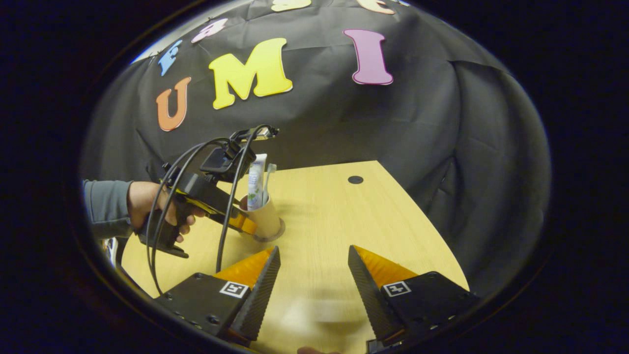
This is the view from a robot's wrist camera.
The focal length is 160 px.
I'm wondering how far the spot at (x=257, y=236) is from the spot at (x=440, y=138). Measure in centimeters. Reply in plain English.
Around 79 cm, point to point.
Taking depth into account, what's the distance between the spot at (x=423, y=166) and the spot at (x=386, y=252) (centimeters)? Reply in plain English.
About 52 cm.
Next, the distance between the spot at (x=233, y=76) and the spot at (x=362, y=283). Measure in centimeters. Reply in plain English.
It comes to 77 cm.
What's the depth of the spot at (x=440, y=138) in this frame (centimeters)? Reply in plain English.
Estimated at 50 cm.
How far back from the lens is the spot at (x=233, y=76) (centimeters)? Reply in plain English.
Roughly 44 cm.
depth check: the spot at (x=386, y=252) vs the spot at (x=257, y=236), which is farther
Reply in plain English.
The spot at (x=257, y=236), it's more distant.
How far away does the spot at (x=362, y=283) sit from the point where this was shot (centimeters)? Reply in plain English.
It's roughly 9 cm from the lens.
